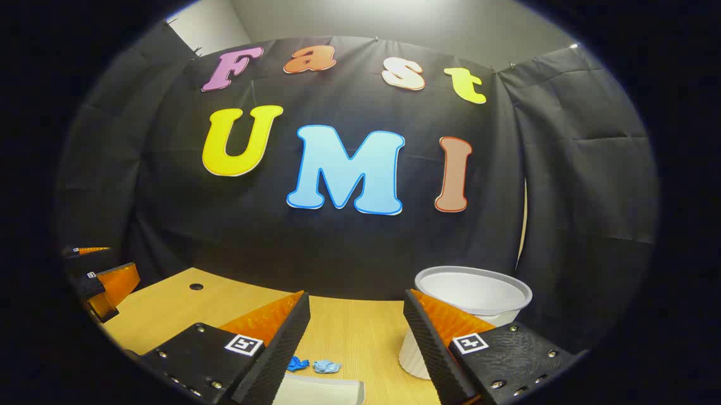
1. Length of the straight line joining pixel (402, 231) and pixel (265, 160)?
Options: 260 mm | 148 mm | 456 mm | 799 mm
456 mm
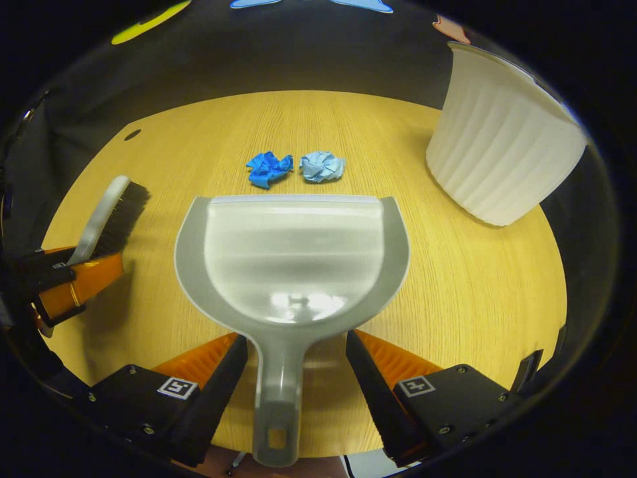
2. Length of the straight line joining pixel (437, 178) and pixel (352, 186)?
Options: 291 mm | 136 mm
136 mm
